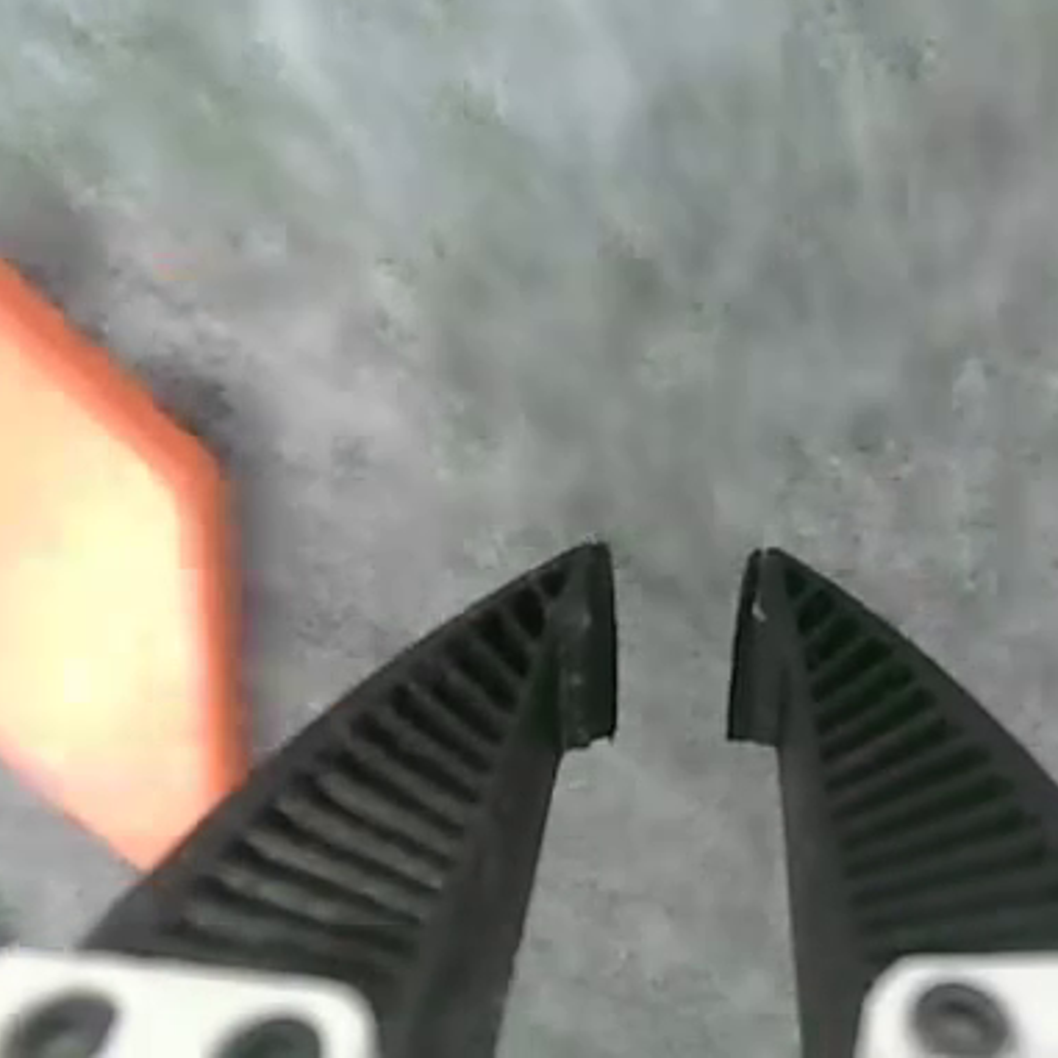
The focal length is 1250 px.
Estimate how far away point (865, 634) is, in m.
0.108
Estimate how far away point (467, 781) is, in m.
0.093
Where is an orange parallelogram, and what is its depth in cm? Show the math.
Pixel: (62, 531)
Opposite edges: (27, 281), (123, 859)
Size in pixels = √((123 − 27)² + (859 − 281)²) = 586 px
Physical size ≈ 5.6 cm
Distance = focal length × physical size / size in pixels = 1250 × 5.6 / 586 = 11.9 cm
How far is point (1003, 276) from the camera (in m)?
0.122
